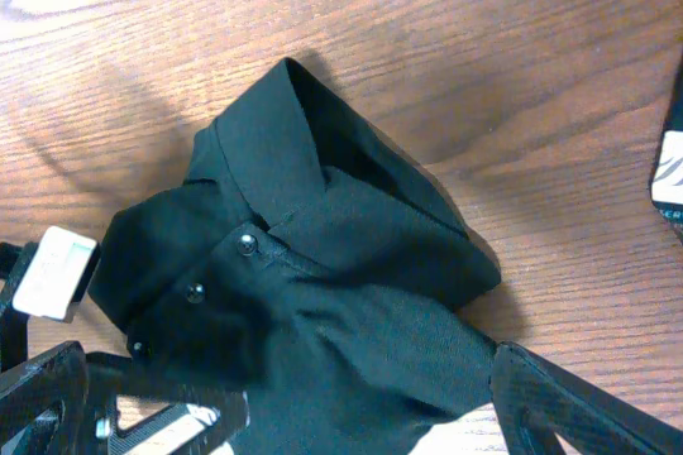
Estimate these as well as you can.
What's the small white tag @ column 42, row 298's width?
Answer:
Around 2.3 cm
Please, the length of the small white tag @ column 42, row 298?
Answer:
Around 4.2 cm
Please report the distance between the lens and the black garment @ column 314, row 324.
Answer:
Around 24.0 cm
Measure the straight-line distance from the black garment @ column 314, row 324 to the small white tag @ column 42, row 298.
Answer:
Around 14.2 cm
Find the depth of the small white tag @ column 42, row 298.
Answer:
Around 19.2 cm
